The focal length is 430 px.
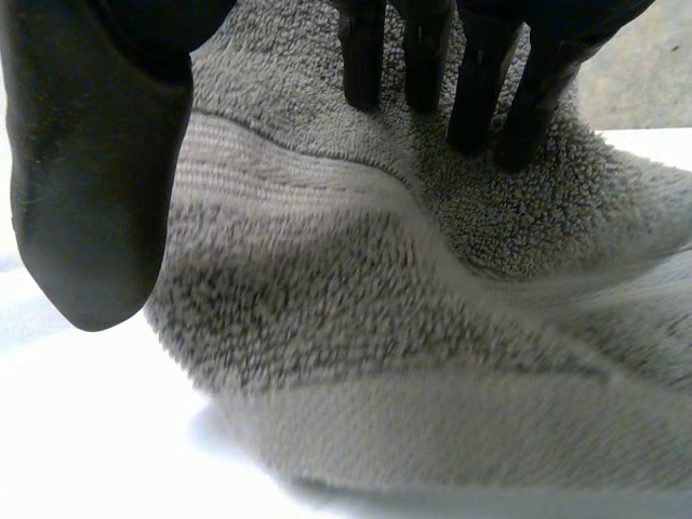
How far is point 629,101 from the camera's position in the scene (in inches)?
23.73

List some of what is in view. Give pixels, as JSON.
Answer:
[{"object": "towel", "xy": [378, 324]}]

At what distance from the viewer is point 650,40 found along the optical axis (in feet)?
1.85

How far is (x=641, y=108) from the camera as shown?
1.948ft

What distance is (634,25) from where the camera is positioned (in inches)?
22.59

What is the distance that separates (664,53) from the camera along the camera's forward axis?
1.827 feet

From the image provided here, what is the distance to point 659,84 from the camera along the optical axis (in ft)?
1.87

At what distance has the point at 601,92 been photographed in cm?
62.6

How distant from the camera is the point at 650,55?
569mm
